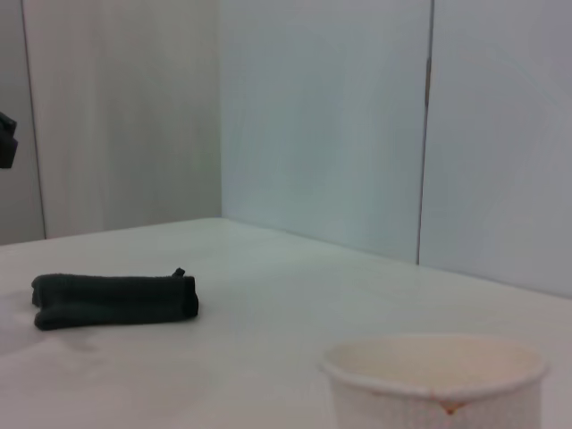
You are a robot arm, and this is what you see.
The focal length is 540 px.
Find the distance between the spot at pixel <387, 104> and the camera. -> 595 mm.
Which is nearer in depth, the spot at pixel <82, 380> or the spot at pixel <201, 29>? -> The spot at pixel <82, 380>.
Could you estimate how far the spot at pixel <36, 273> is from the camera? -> 558 mm.
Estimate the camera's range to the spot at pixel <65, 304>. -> 420 mm.
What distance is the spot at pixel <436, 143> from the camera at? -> 555 mm.
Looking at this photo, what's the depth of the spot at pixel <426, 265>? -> 585 mm.
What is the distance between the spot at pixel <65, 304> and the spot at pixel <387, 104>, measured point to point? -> 380 mm.
